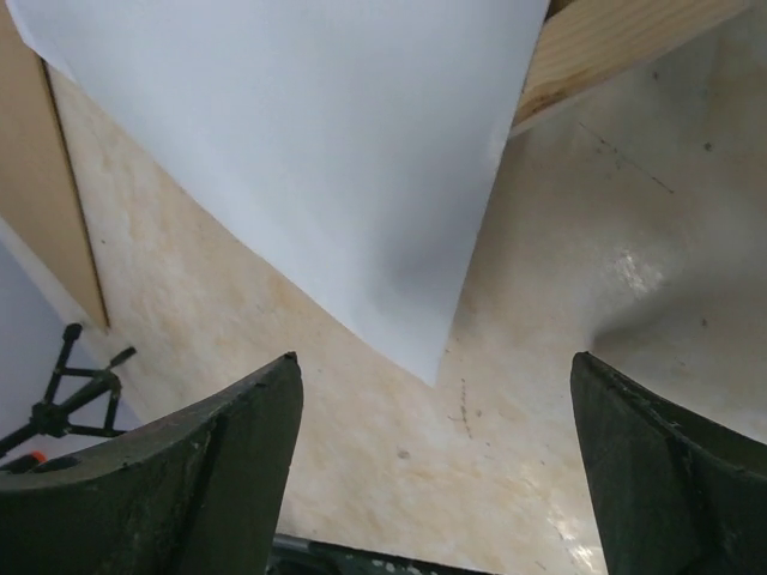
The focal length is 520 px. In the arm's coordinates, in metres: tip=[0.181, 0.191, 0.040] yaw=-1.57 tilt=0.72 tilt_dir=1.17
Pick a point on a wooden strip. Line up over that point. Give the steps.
Wooden strip: at (604, 35)
Spot straight below the gripper: (495, 314)
Gap right in the picture ≈ 0.027 m
Gap up in the picture ≈ 0.086 m
Picture right, in the arm's axes = (cos(yaw), sin(yaw)) = (cos(-1.57), sin(-1.57)) = (0.001, -1.000)
Picture up, in the arm's axes = (-sin(yaw), cos(yaw)) = (1.000, 0.001)
Move = gap right × picture right + gap up × picture up = 0.027 × (0.001, -1.000) + 0.086 × (1.000, 0.001) = (0.086, -0.027) m
Goal = tip + move = (0.181, 0.191) + (0.086, -0.027) = (0.267, 0.164) m
Length of the move = √(0.086² + (-0.027)²) = 0.090 m
Lined up before the move (within 0.02 m)? 0.090 ≥ 0.02, so no
